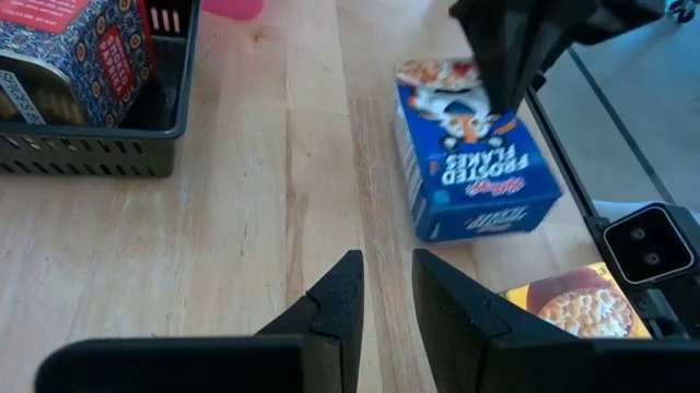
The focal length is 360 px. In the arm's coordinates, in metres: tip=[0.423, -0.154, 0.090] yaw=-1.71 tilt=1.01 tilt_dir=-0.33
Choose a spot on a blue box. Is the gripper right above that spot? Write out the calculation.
Blue box: at (482, 186)
Where the gripper would land: (323, 338)
Error right in the image ≈ 0.073 m
Error up in the image ≈ 0.071 m
Image right, in the arm's axes = (cos(yaw), sin(yaw)) = (cos(-1.71), sin(-1.71)) = (-0.139, -0.990)
Image up, in the arm's axes = (-sin(yaw), cos(yaw)) = (0.990, -0.139)
Move = error right × image right + error up × image up = 0.073 × (-0.139, -0.990) + 0.071 × (0.990, -0.139) = (0.060, -0.082) m
Target = tip + move = (0.423, -0.154) + (0.060, -0.082) = (0.483, -0.236) m
Length of the move = √(0.060² + (-0.082)²) = 0.102 m
Lined up (within 0.02 m)? 0.102 ≥ 0.02, so no
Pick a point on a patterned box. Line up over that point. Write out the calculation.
Patterned box: at (77, 49)
Where the gripper would land: (323, 338)
Error right in the image ≈ -0.131 m
Error up in the image ≈ 0.097 m
Image right, in the arm's axes = (cos(yaw), sin(yaw)) = (cos(-1.71), sin(-1.71)) = (-0.139, -0.990)
Image up, in the arm's axes = (-sin(yaw), cos(yaw)) = (0.990, -0.139)
Move = error right × image right + error up × image up = -0.131 × (-0.139, -0.990) + 0.097 × (0.990, -0.139) = (0.114, 0.116) m
Target = tip + move = (0.423, -0.154) + (0.114, 0.116) = (0.537, -0.038) m
Length of the move = √(0.114² + 0.116²) = 0.163 m
Lined up already (within 0.02 m)? 0.163 ≥ 0.02, so no
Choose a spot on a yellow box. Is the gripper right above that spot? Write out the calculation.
Yellow box: at (576, 299)
Where the gripper would land: (323, 338)
Error right in the image ≈ 0.122 m
Error up in the image ≈ 0.016 m
Image right, in the arm's axes = (cos(yaw), sin(yaw)) = (cos(-1.71), sin(-1.71)) = (-0.139, -0.990)
Image up, in the arm's axes = (-sin(yaw), cos(yaw)) = (0.990, -0.139)
Move = error right × image right + error up × image up = 0.122 × (-0.139, -0.990) + 0.016 × (0.990, -0.139) = (-0.001, -0.123) m
Target = tip + move = (0.423, -0.154) + (-0.001, -0.123) = (0.422, -0.277) m
Length of the move = √((-0.001)² + (-0.123)²) = 0.123 m
Lined up (within 0.02 m)? 0.123 ≥ 0.02, so no
